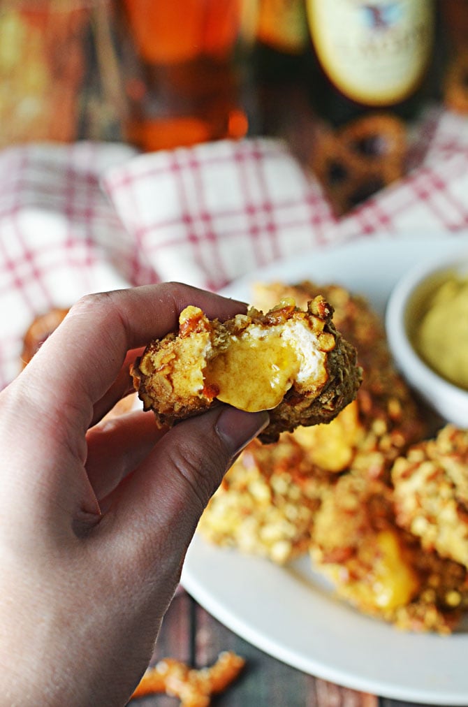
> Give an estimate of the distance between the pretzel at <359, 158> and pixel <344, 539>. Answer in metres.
0.267 m.
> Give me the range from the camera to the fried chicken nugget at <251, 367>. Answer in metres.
0.334 m.
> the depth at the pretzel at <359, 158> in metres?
0.640 m.
